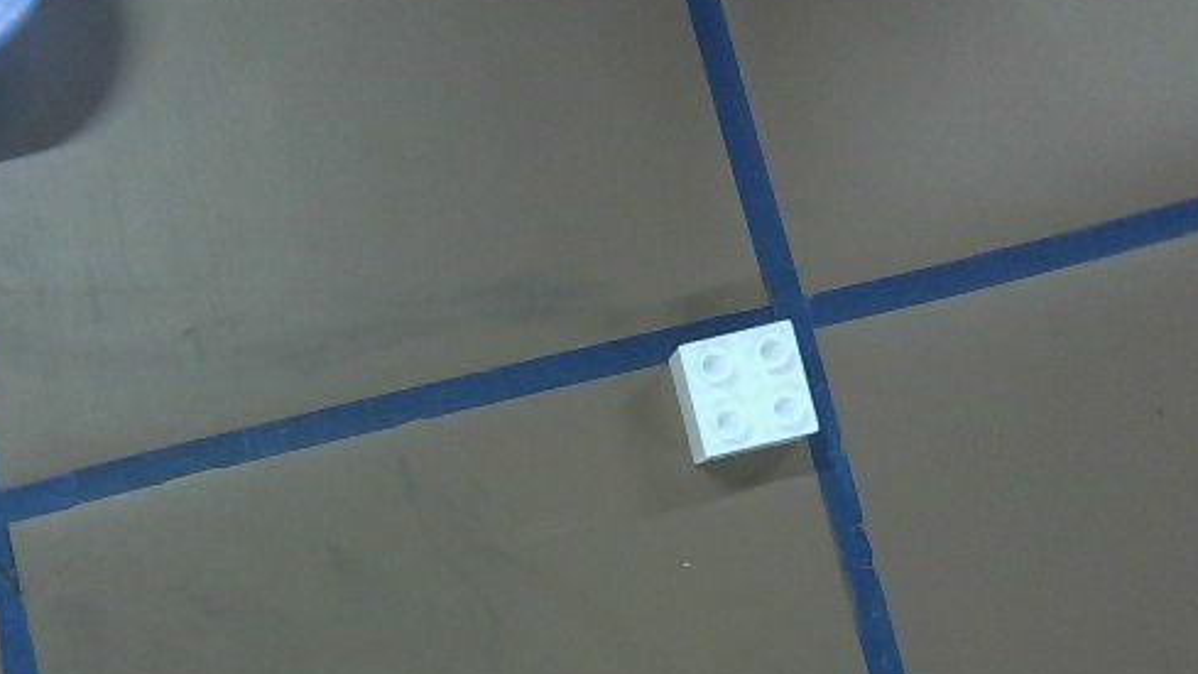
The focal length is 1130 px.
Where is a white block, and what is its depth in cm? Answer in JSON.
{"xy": [743, 395], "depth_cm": 30.7}
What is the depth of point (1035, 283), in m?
0.330
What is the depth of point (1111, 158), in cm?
33.3
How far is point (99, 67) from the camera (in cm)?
33.8
